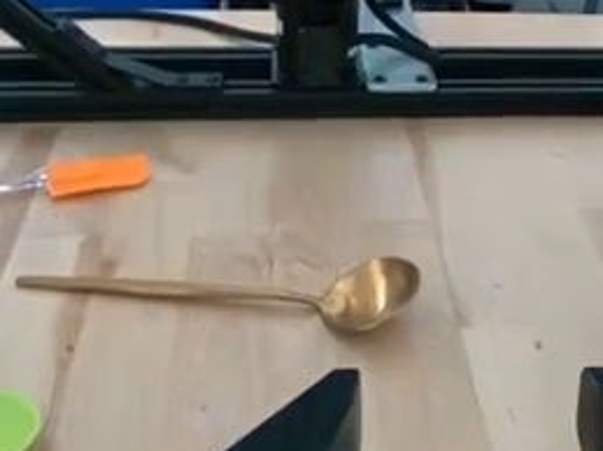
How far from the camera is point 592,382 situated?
0.323 ft

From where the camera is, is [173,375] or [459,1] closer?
[173,375]

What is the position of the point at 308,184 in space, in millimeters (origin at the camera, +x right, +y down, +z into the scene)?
(6, -25, 475)

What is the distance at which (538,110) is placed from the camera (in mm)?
537

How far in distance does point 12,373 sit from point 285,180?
19.6 centimetres

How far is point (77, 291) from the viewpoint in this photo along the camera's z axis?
402 millimetres

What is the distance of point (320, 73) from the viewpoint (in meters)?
0.526

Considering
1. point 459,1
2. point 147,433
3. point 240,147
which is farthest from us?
point 459,1

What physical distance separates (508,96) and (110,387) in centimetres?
33.9

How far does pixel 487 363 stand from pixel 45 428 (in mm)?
201

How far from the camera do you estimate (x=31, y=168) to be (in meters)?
0.491

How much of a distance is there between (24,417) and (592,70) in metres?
0.461

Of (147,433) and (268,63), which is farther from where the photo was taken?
(268,63)

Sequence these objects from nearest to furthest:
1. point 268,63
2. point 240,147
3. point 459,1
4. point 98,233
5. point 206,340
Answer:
point 206,340 → point 98,233 → point 240,147 → point 268,63 → point 459,1

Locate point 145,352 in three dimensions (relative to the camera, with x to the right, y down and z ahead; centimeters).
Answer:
(-7.3, 6.1, 36.8)

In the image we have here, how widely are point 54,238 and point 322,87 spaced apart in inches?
8.11

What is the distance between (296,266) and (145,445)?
13.1 centimetres

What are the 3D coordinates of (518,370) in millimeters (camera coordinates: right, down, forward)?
(104, 70, 350)

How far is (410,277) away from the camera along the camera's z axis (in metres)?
0.376

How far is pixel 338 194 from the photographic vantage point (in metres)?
0.468

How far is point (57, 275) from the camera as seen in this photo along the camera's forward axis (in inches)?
16.18

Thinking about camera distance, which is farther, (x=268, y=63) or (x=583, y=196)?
(x=268, y=63)

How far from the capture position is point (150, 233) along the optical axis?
0.439 metres
